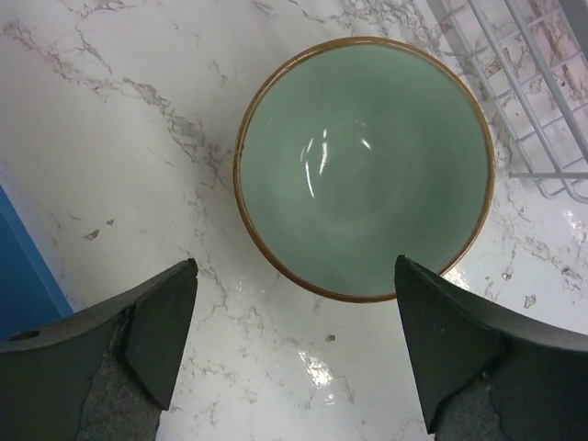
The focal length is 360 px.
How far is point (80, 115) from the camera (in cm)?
23.9
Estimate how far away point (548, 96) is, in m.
0.25
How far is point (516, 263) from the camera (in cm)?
25.3
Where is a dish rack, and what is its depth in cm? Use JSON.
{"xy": [539, 98], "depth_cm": 24.8}
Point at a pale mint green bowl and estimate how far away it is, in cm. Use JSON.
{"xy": [364, 163], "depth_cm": 21.0}
